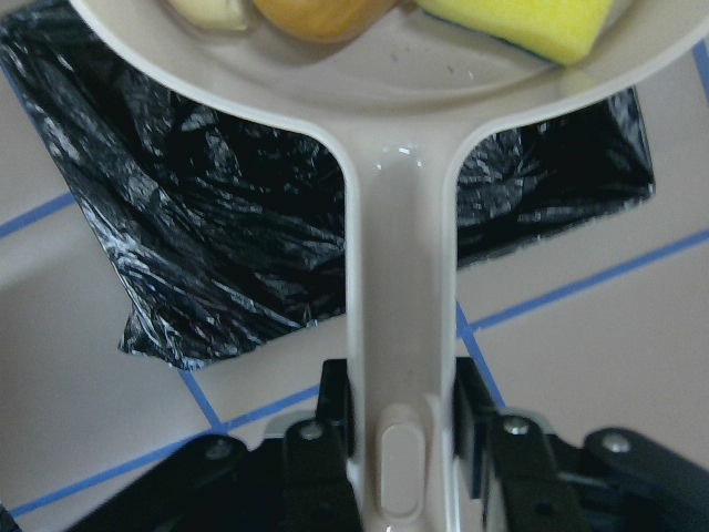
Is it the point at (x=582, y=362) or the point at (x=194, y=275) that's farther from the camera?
the point at (x=582, y=362)
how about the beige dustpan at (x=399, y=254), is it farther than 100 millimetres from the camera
yep
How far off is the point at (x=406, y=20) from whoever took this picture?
~189 millimetres
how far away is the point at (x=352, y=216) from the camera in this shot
~145 millimetres
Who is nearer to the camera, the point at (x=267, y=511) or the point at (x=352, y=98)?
the point at (x=267, y=511)
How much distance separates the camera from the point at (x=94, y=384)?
~460 millimetres
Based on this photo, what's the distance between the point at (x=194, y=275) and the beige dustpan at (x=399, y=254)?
~230 millimetres
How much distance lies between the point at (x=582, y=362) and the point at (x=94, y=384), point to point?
~427 millimetres
